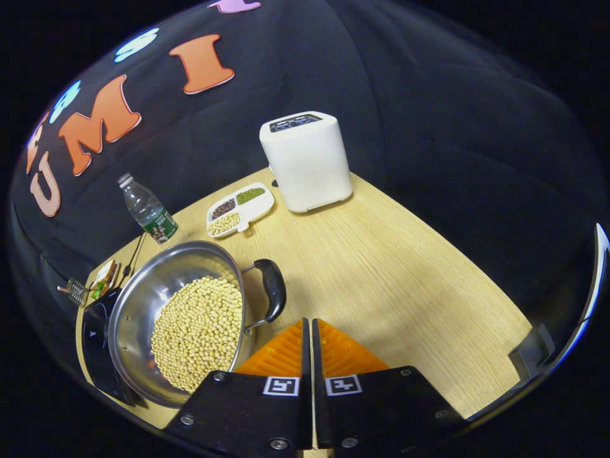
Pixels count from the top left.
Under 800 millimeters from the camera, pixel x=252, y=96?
Yep
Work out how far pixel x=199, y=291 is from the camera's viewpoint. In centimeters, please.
In camera coordinates, pixel x=199, y=291 has a depth of 25.8 centimeters.
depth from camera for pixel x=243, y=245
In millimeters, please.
Pixel x=243, y=245 sits 334 millimeters from the camera.
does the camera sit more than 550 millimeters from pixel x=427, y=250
Nope
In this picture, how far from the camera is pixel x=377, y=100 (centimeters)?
Pixel x=377, y=100 is at a depth of 56.3 centimeters.
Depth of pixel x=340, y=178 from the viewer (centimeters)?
The estimated depth of pixel x=340, y=178 from the camera is 30.6 centimeters.
